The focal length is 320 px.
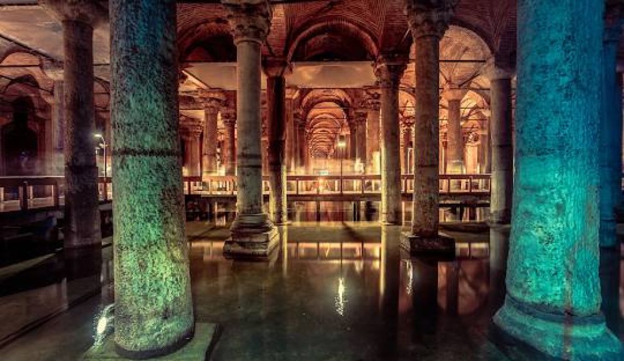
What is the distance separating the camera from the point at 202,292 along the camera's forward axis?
421cm

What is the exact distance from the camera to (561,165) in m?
2.53

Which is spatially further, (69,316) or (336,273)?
(336,273)

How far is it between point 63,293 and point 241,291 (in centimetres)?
234

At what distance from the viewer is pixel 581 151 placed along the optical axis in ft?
8.25

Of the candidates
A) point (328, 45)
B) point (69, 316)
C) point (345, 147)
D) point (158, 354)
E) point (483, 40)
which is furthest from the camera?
point (345, 147)

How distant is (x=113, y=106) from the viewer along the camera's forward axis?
230 cm

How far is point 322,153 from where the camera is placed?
5959 centimetres

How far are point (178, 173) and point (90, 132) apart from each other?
5727mm

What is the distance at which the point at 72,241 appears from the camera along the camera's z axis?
658 cm

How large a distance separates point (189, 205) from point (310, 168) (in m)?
11.6

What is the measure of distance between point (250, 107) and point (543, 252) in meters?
5.38

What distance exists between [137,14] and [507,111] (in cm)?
1019

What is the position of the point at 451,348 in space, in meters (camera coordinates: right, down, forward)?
(1.21, 1.45, 2.77)

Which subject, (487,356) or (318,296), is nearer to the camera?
(487,356)

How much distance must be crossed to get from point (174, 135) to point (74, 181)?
5641 mm

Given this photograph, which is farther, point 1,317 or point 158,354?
point 1,317

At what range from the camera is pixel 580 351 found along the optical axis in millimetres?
2457

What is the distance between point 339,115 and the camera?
89.0 ft

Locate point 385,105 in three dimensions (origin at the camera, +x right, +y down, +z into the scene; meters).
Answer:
(2.15, -2.18, 9.30)

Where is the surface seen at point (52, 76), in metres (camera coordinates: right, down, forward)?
(-8.44, -3.37, 10.41)

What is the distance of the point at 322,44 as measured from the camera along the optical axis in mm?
11336

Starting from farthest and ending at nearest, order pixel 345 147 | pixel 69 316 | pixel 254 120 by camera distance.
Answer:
pixel 345 147, pixel 254 120, pixel 69 316
